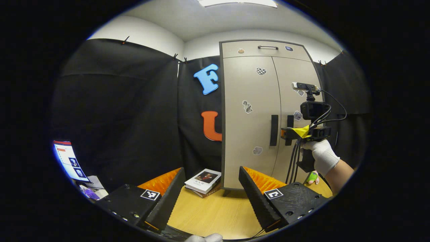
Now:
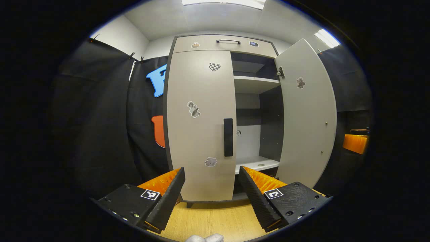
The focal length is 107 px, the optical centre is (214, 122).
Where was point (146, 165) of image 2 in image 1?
[190, 155]
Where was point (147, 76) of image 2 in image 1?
[195, 75]
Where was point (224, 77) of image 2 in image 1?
[270, 80]
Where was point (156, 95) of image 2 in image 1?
[204, 93]
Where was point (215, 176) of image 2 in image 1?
[258, 165]
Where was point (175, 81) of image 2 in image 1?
[229, 84]
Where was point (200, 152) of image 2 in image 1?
[250, 142]
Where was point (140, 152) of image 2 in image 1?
[187, 144]
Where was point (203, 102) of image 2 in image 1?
[255, 101]
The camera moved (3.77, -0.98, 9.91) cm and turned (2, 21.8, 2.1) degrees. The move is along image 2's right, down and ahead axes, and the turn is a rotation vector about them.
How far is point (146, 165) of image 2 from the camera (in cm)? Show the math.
Match in image 1: (190, 155)
Lens distortion: too large to triangulate
Depth ≈ 78.6 cm
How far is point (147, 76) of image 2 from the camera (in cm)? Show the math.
Match in image 1: (195, 75)
Lens distortion: too large to triangulate
Depth ≈ 78.4 cm
